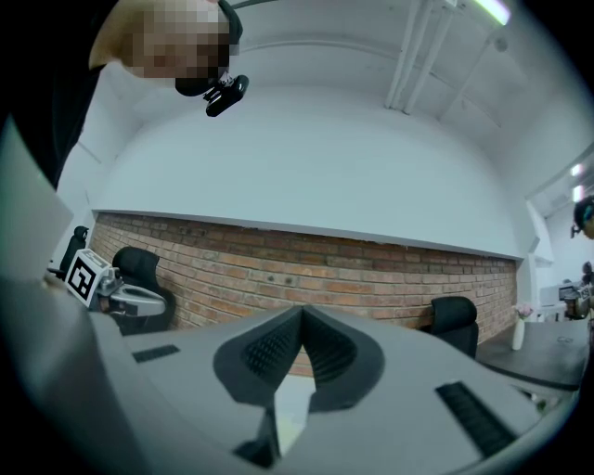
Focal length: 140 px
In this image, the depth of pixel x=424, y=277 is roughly 618 mm.
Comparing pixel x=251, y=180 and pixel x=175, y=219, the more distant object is pixel x=175, y=219.
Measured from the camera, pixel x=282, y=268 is 652 mm away.
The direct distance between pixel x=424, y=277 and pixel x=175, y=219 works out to 1582 mm.
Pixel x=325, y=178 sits 645 mm from the camera.
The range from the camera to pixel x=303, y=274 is 643 mm.
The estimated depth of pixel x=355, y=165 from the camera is 675 mm.
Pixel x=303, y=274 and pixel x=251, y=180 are 525 mm apart.
